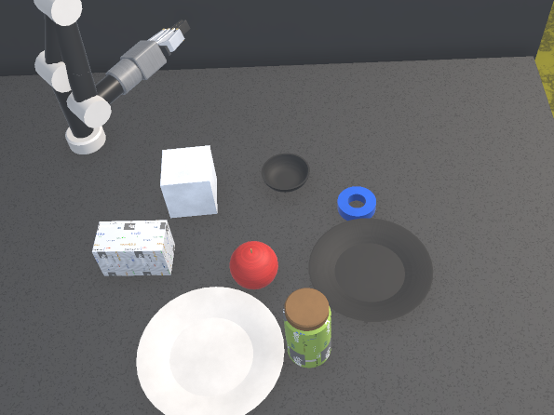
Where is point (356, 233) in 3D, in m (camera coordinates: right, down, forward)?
(0.137, 0.044, 1.114)

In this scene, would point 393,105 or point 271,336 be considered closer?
point 271,336

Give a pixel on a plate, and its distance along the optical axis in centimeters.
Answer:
[209,355], 99.7 centimeters

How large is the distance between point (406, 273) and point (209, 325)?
334 mm

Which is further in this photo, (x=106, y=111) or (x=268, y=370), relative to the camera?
(x=106, y=111)

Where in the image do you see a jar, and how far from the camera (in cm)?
[307, 327], 87.5 cm

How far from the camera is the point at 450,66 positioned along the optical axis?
4.525ft

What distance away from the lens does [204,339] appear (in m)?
1.01

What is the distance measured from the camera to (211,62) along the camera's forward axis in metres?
1.44

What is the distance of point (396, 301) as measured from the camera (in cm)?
102.9

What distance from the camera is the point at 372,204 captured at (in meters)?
1.14

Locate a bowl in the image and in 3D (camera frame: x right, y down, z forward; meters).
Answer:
(285, 172), at (0.016, -0.067, 1.220)

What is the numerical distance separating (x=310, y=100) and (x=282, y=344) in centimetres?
57.0

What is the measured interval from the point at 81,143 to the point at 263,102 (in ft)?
1.27

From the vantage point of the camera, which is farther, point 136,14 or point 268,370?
point 136,14

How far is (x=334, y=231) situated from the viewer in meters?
1.11

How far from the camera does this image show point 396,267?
1.07m

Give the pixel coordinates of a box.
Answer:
(189,181)

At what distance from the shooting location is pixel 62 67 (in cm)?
112.9

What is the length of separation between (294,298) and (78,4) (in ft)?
2.05

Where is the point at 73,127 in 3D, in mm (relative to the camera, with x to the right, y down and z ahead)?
(-404, -160, 1248)
